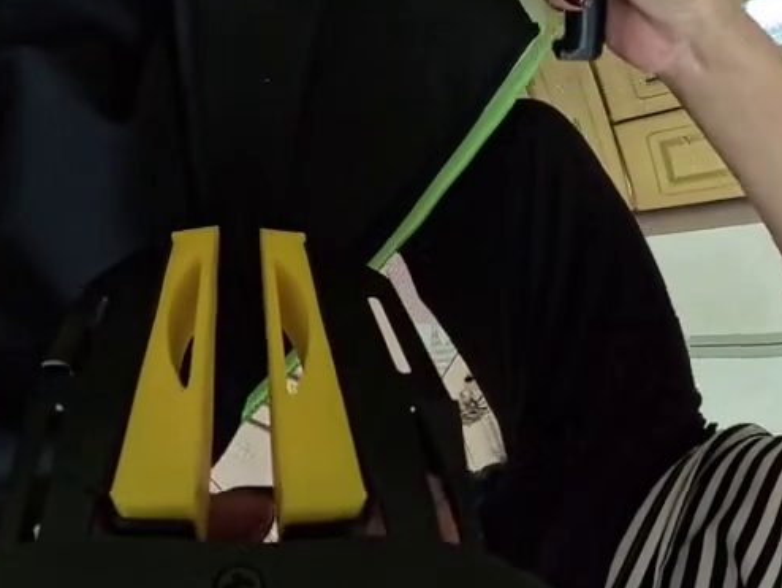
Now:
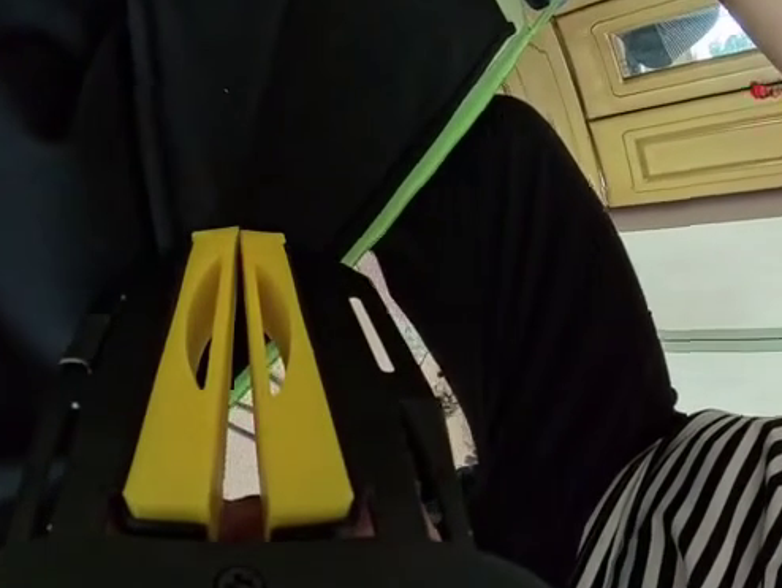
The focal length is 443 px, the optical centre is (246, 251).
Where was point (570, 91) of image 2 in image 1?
[594, 93]
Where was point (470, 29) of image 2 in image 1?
[495, 31]
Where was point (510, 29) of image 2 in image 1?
[534, 30]
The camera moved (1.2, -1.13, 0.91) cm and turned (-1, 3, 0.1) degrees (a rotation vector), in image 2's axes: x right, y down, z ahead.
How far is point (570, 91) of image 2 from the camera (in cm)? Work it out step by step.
Match in image 1: (594, 93)
Lens distortion: too large to triangulate
Estimated depth: about 135.2 cm
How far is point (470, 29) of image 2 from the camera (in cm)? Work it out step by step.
Match in image 1: (495, 31)
Lens distortion: too large to triangulate
Estimated depth: about 42.9 cm
